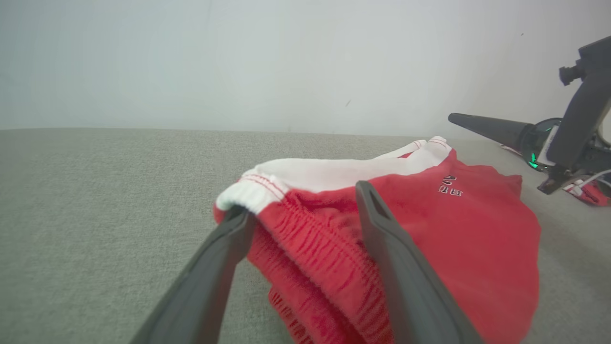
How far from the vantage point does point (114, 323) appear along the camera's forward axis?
0.388 ft

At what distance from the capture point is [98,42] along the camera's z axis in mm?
344

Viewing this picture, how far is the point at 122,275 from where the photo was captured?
13.7 centimetres

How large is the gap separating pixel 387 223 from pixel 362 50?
0.462 meters

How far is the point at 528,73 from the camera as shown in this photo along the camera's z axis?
56.5cm

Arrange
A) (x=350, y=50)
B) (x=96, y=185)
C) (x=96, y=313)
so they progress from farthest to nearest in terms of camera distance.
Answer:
1. (x=350, y=50)
2. (x=96, y=185)
3. (x=96, y=313)

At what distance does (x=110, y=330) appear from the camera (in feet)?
0.379

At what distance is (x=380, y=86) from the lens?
0.503 metres

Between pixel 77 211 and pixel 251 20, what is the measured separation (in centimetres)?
36.7

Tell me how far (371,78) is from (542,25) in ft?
1.389

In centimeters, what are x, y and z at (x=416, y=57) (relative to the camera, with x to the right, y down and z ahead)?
(23.3, -26.1, 47.9)

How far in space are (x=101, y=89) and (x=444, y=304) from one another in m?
0.538

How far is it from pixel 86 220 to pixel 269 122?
37.4cm

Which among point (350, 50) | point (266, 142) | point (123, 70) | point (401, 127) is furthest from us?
point (401, 127)

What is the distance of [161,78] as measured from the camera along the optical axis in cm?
39.6

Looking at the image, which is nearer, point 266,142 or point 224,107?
point 266,142

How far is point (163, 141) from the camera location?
26.4cm

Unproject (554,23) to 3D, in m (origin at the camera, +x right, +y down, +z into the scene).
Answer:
(0.569, -0.360, 0.485)

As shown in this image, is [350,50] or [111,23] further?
[350,50]

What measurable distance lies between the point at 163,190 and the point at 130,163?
0.193 ft

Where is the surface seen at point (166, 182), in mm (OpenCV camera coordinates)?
(-125, 1, 208)

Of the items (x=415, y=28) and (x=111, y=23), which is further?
(x=415, y=28)

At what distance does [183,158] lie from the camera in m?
0.242
